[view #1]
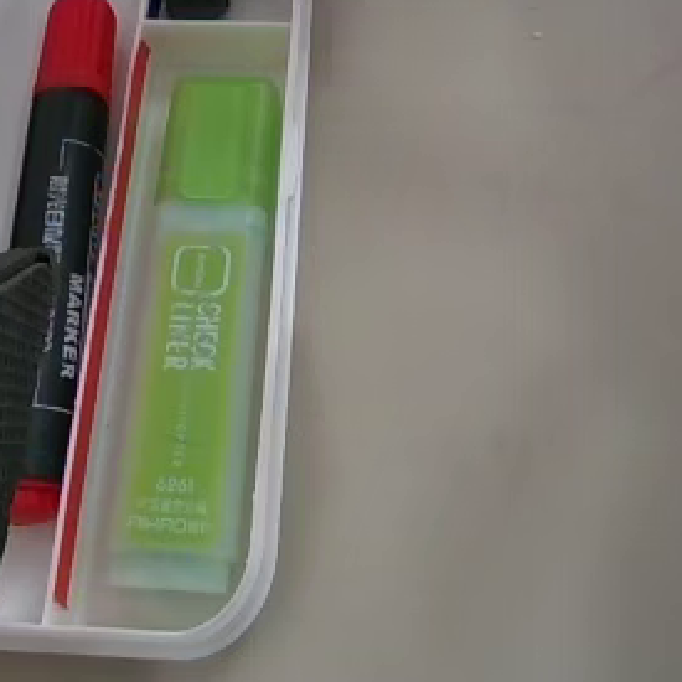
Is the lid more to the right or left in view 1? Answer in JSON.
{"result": "left"}
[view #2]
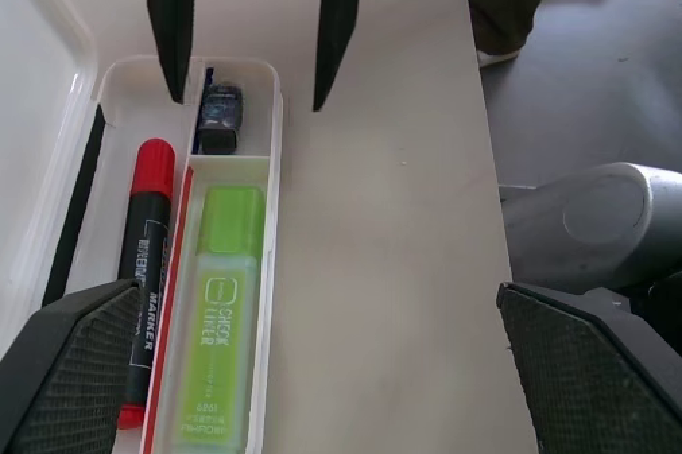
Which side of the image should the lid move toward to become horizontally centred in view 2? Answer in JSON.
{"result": "right"}
